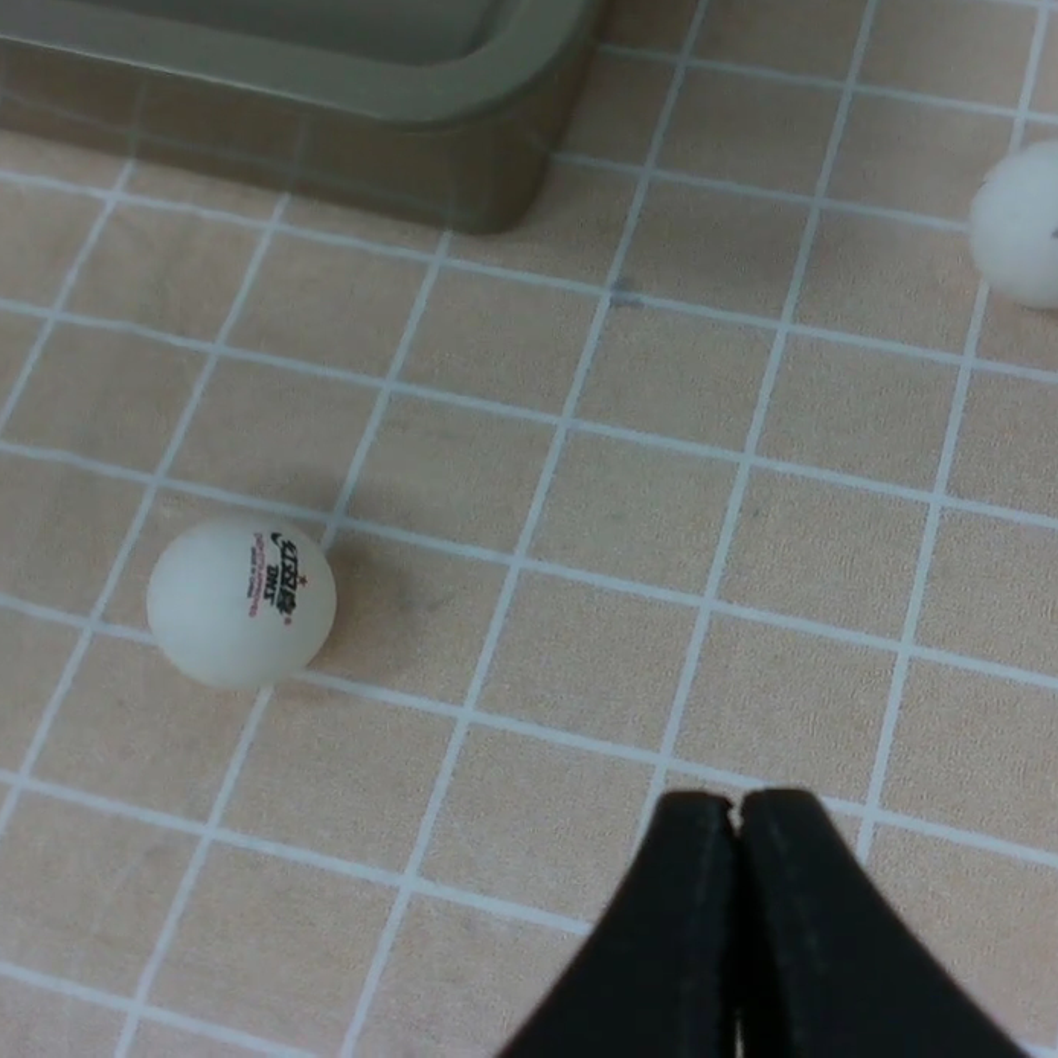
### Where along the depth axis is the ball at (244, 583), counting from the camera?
Estimated at 11.7in.

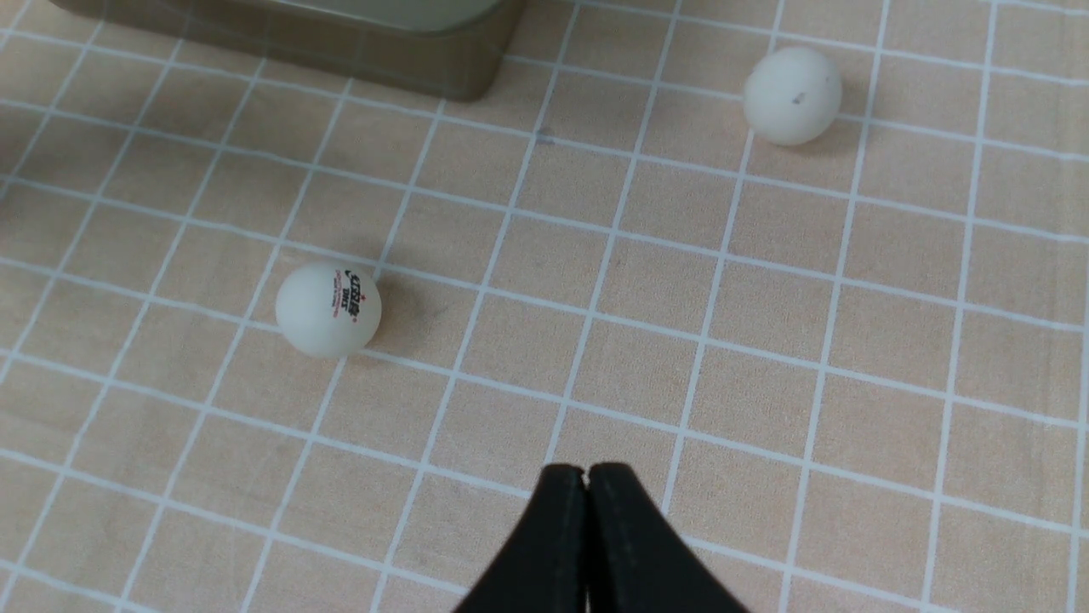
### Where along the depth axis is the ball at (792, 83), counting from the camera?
Estimated at 12.2in.

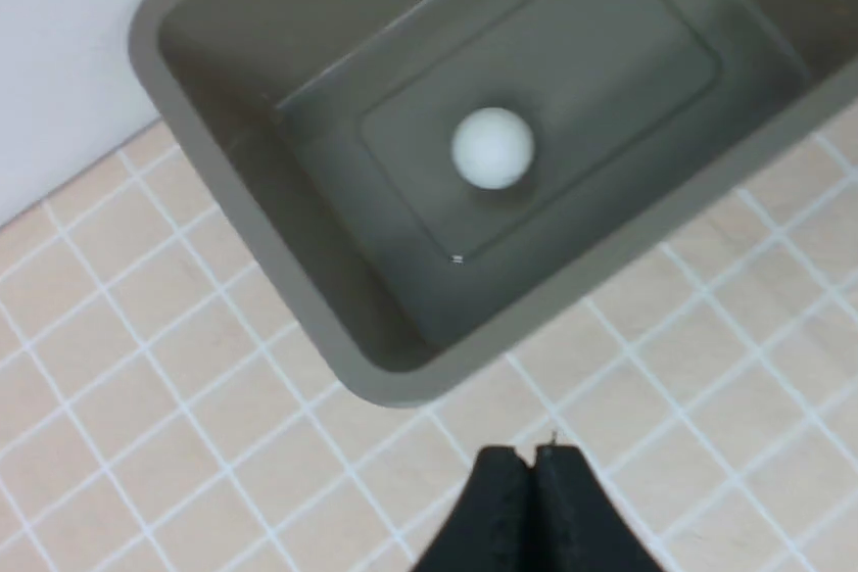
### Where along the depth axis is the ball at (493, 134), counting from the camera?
Estimated at 17.5in.

